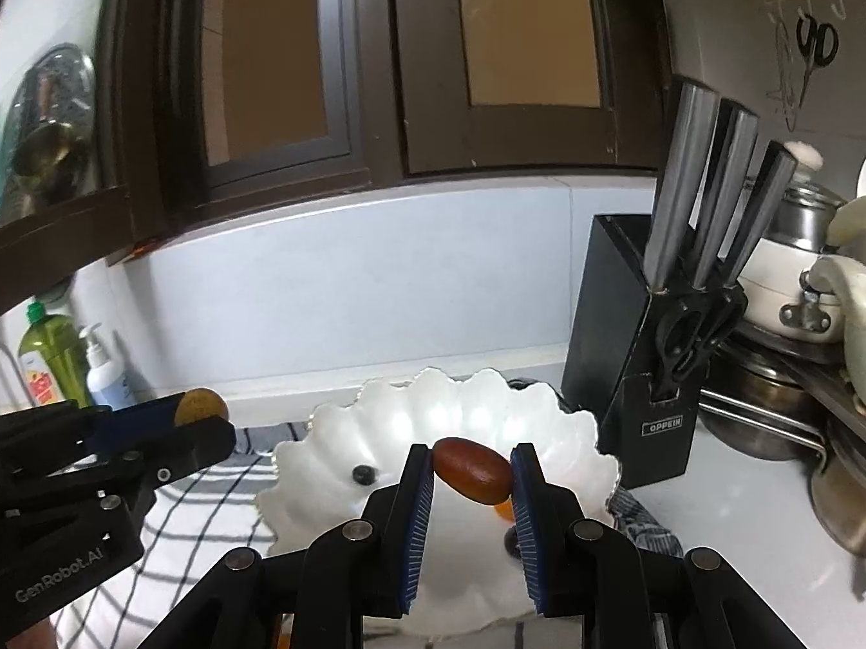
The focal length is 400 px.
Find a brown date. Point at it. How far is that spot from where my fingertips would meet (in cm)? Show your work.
Where the fingertips would meet: at (474, 457), depth ≈ 12.9 cm
Brown date: at (478, 472), depth ≈ 11.5 cm
Forward = object depth − fingertip depth = 11.5 − 12.9 = -1.4 cm
Right of the fingertips ≈ 0.1 cm
Down from the fingertips ≈ 0.1 cm
Straight-line distance = √(forward² + right² + down²) = √((-1.4)² + 0.1² + 0.1²) = 1.4 cm
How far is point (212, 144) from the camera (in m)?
0.439
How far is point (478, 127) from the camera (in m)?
0.412
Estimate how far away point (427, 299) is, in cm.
43.3
